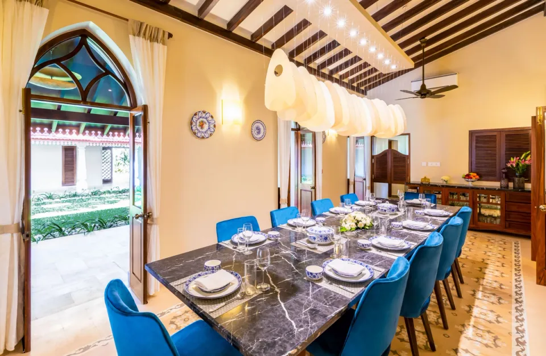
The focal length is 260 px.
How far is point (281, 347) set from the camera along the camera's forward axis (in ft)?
2.90

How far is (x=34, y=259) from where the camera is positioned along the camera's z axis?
3701 mm

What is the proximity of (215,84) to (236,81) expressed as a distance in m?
0.34

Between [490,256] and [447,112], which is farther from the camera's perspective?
[447,112]

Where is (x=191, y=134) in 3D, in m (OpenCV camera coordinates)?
(-0.93, -0.49, 2.96)

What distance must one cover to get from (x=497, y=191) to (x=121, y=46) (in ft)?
19.7

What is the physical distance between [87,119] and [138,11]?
3.81 meters

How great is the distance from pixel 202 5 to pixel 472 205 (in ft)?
18.1

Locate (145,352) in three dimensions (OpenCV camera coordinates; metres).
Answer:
(-0.44, 0.60, 0.90)

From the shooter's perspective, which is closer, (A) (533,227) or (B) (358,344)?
(B) (358,344)

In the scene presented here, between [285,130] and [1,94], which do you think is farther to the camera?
[285,130]

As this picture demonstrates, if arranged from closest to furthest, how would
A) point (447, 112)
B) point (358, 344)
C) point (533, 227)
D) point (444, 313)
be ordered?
point (358, 344), point (444, 313), point (533, 227), point (447, 112)

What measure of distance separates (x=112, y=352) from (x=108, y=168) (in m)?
8.52

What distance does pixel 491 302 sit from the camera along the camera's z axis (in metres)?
2.52

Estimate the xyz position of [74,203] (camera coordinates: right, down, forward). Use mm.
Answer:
(-5075, 641, 6648)

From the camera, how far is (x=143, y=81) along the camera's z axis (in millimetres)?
2461

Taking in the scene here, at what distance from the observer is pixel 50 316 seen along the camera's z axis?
232cm

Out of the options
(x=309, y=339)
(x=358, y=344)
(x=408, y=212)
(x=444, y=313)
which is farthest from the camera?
(x=408, y=212)

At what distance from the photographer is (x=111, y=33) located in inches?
93.1

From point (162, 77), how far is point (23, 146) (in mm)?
1252

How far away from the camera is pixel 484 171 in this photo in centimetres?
508

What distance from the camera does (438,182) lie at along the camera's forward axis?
5.60m

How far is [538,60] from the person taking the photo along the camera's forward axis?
4477 mm
